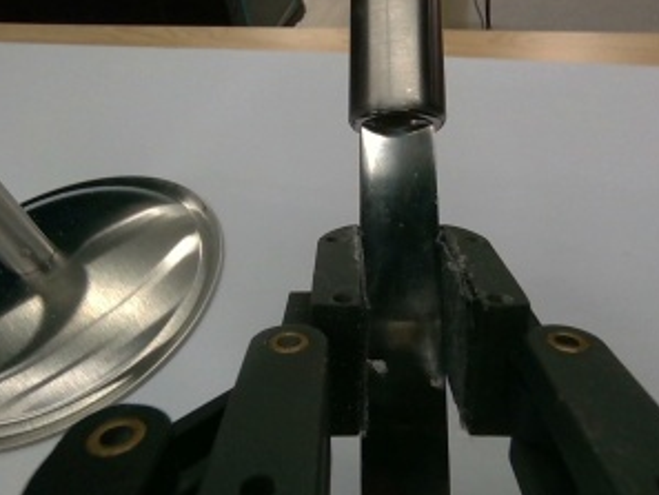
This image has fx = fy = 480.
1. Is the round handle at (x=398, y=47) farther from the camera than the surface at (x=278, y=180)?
No
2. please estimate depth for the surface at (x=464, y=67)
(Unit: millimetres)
328 mm
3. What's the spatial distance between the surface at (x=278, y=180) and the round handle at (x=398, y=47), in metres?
0.17 m
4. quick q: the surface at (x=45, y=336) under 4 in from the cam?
No
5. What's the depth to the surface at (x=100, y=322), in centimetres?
21 cm
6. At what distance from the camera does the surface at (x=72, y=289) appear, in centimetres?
22 cm
